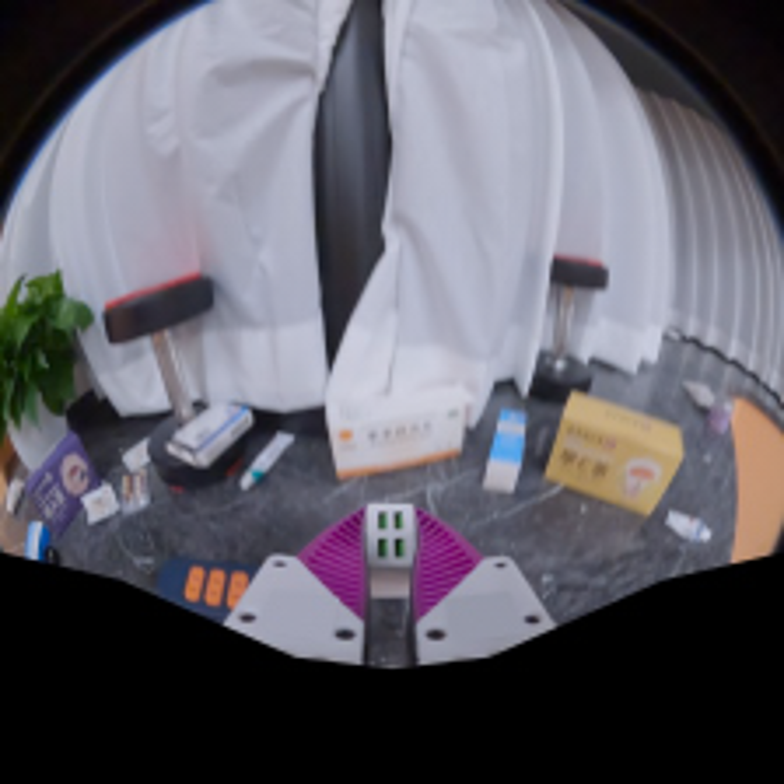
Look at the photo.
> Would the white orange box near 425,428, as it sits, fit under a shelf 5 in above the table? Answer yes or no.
yes
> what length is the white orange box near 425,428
6.7 in
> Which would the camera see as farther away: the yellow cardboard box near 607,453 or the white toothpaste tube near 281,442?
the white toothpaste tube
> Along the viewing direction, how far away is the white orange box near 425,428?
14.7 in
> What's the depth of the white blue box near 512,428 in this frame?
15.2 in
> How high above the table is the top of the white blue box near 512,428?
1.7 in
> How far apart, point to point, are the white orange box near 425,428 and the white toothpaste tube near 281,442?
8.5 in
